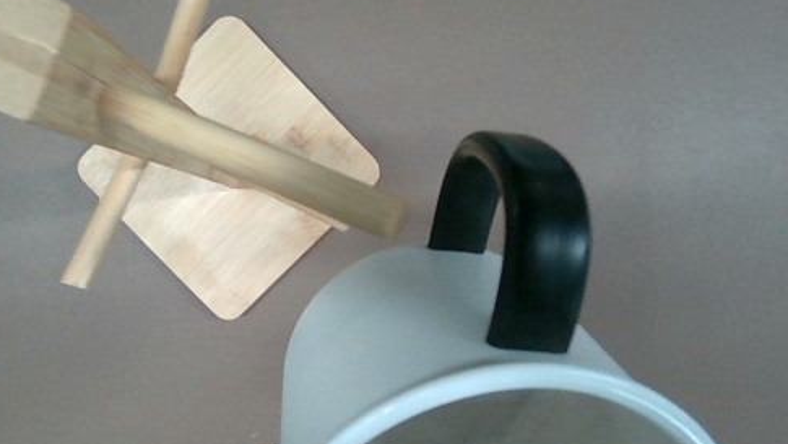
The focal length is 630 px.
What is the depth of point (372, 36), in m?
0.457
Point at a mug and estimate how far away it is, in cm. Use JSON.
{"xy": [499, 431], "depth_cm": 20.2}
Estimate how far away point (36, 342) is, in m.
0.470
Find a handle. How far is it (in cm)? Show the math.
Location: (494, 166)
Edges: (494, 345), (526, 137)
Span in pixels = √((526 - 494)² + (345 - 137)²) = 210 px
Real span ≈ 4.1 cm
Distance from the camera = focal length × real span / span in pixels = 630 × 4.1 / 210 = 12.3 cm
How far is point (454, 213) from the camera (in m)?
0.166
